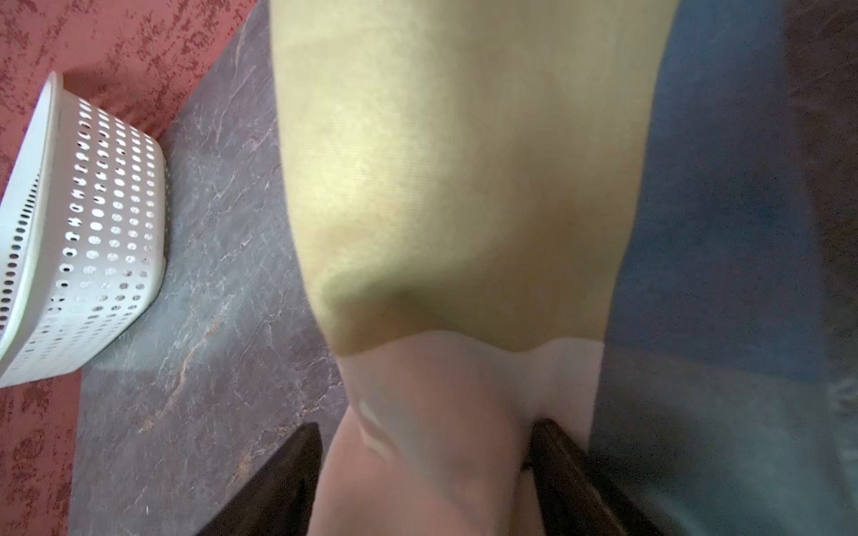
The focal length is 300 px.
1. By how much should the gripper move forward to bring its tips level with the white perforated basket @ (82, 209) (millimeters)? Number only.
176
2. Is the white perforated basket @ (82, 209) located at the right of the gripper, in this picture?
nope
